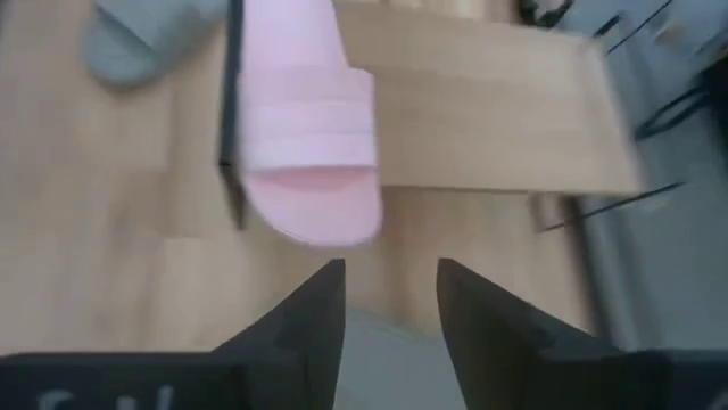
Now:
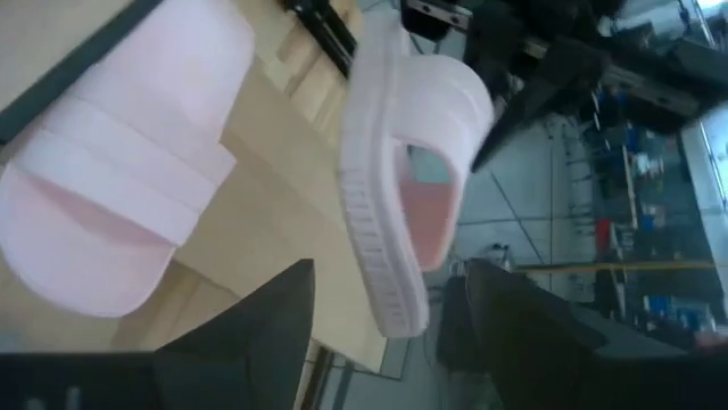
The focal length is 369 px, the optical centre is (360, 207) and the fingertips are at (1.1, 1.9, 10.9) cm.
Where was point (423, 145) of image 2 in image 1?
out of view
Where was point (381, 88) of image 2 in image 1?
out of view
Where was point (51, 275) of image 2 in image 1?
[310, 228]
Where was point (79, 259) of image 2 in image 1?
[318, 210]
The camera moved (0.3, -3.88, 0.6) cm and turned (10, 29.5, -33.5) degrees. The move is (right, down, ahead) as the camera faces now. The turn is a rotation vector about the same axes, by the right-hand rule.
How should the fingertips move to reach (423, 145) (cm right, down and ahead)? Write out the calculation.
Same point in image 1: out of view, so can't triangulate
Estimated depth ≈ 14.8 cm
Right of the camera = (x − centre x) × depth / focal length = (423 − 360) × 14.8 / 369 = 2.5 cm
Down from the camera = (y − centre y) × depth / focal length = (145 − 207) × 14.8 / 369 = -2.5 cm
From the fingertips = (right, down, depth) − fingertips = (2.5, -2.5, 14.8) − (1.1, 1.9, 10.9) = (1.4, -4.4, 3.9) cm
Between the fingers? no
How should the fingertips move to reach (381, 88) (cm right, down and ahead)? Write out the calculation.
Same point in image 1: out of view, so can't triangulate
Estimated depth ≈ 15.6 cm
Right of the camera = (x − centre x) × depth / focal length = (381 − 360) × 15.6 / 369 = 0.9 cm
Down from the camera = (y − centre y) × depth / focal length = (88 − 207) × 15.6 / 369 = -5.0 cm
From the fingertips = (right, down, depth) − fingertips = (0.9, -5.0, 15.6) − (1.1, 1.9, 10.9) = (-0.2, -6.9, 4.7) cm
Between the fingers? no
